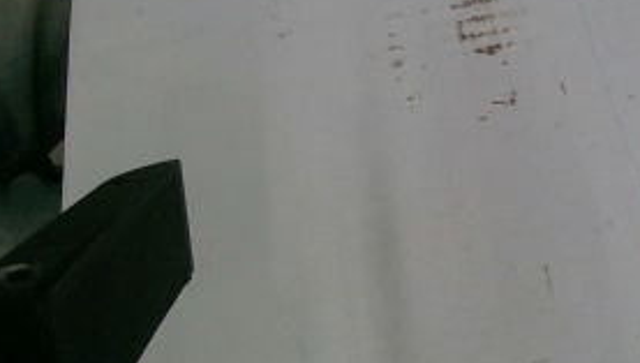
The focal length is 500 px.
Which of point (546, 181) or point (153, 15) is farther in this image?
point (153, 15)

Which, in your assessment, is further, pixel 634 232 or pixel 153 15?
pixel 153 15

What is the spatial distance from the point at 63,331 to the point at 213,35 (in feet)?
0.829

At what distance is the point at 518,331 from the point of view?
0.775 feet

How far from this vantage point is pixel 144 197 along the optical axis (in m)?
0.083

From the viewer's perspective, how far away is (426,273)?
24.8 centimetres

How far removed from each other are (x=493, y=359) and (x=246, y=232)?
135 millimetres

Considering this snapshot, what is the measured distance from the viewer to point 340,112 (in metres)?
0.275

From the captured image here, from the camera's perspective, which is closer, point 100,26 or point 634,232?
point 634,232

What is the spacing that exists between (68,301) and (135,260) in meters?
0.015

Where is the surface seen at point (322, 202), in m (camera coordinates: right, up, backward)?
(0.002, -0.010, -0.262)

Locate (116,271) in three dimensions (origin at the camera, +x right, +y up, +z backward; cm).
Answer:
(-2.8, -1.3, -7.6)

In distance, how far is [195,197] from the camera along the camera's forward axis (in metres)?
0.268

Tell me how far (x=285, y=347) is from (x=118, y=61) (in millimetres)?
183

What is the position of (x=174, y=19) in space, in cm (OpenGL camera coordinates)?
(-8.4, 9.5, -29.9)

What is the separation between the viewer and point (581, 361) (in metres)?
0.230

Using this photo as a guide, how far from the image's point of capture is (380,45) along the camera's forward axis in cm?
28.5

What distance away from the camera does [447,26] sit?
28.5 cm

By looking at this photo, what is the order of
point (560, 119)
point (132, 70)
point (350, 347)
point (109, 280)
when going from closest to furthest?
1. point (109, 280)
2. point (350, 347)
3. point (560, 119)
4. point (132, 70)

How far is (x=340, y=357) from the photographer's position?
241mm

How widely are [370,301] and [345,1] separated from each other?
173 mm

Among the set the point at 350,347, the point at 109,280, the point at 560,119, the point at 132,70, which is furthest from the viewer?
the point at 132,70

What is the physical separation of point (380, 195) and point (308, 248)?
0.045m
